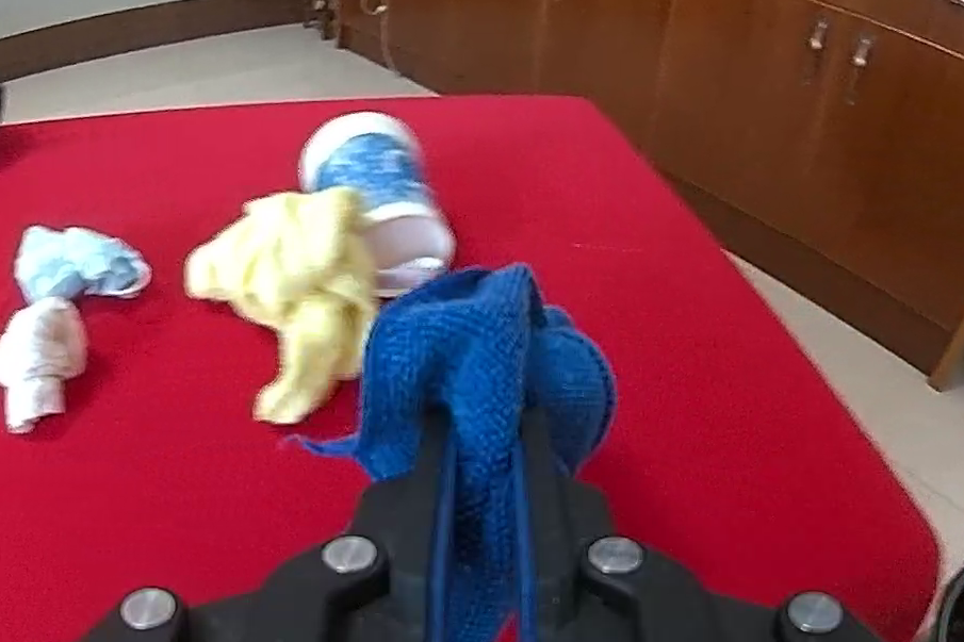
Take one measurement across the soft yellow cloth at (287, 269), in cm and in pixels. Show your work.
True size ≈ 8.8 cm
Edge pixels: (250, 202), (346, 378)
Size in the image = √((346 - 250)² + (378 - 202)²) = 200 px
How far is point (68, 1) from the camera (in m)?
2.130
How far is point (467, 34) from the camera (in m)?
1.804
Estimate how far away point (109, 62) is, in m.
2.287
